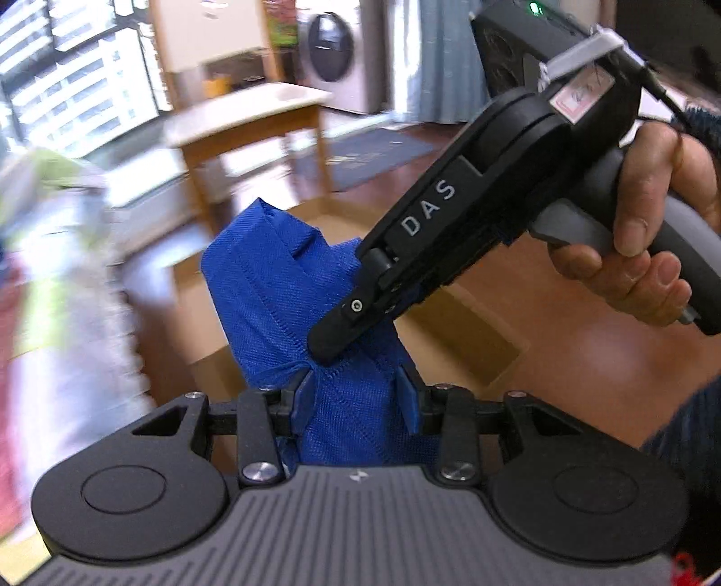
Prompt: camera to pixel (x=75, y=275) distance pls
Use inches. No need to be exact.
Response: 13 in

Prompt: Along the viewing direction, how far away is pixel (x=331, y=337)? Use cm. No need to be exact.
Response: 13 cm

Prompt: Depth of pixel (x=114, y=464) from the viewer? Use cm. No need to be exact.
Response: 5 cm

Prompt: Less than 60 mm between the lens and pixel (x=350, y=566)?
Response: yes

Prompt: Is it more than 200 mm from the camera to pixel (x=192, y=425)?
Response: no

